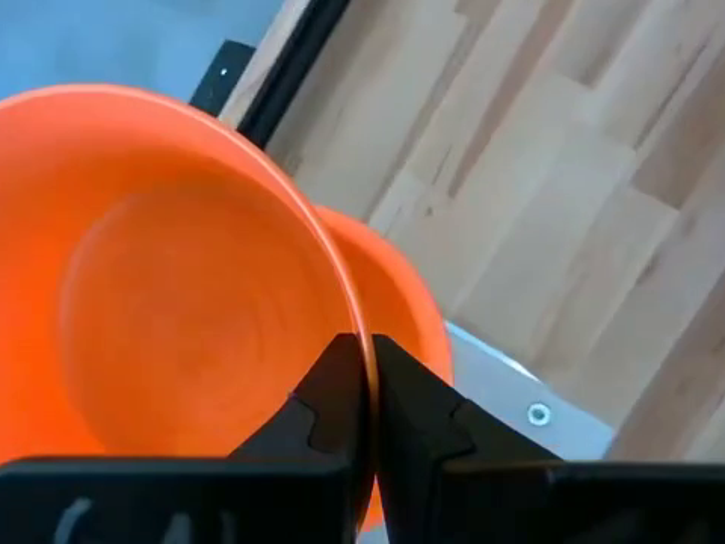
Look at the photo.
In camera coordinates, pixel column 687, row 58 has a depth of 34.4 cm.
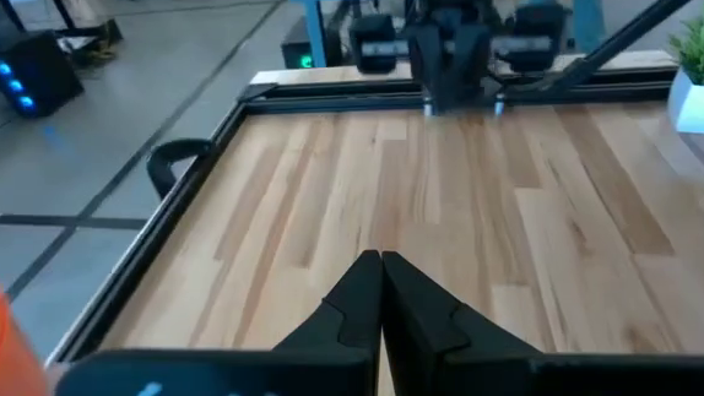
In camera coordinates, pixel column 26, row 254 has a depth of 176.3 cm.
